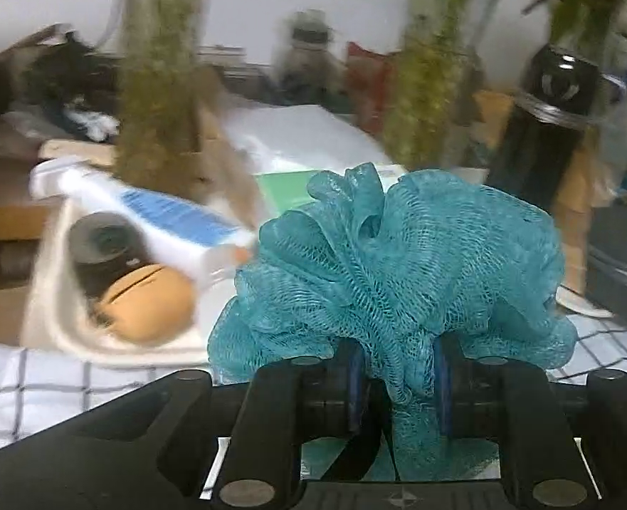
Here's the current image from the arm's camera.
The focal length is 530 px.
What's the depth to the point at 290,486? Give it in cm. No need to be exact. 7 cm
the camera and the point at 147,258 more than 50 cm apart? no
At what distance from the camera does the teal bath pouf at 400,268 appear? Give it in cm. No need to be exact. 12 cm
Which object, the point at 392,25 or the point at 608,344, has more distance to the camera? the point at 392,25
